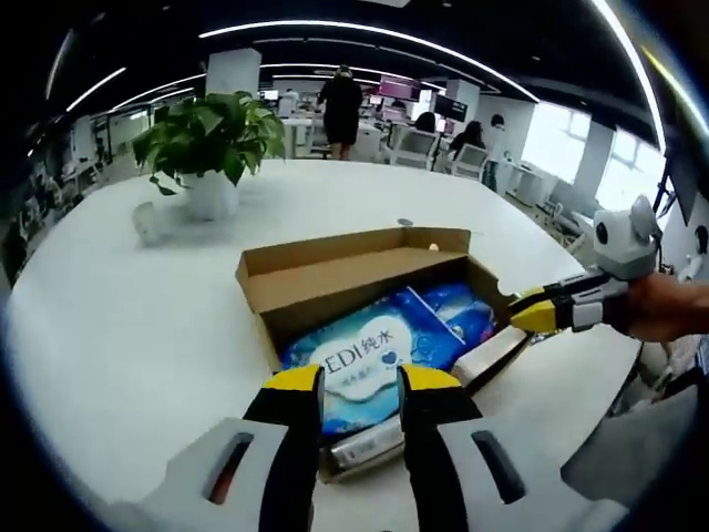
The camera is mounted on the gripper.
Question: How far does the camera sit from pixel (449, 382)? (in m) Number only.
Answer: 0.09

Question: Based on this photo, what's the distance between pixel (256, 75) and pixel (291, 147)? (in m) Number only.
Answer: 3.39

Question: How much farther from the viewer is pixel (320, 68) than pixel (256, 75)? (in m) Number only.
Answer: 0.81

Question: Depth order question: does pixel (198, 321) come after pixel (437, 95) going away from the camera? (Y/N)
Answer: N

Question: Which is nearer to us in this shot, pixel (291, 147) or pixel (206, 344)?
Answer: pixel (206, 344)

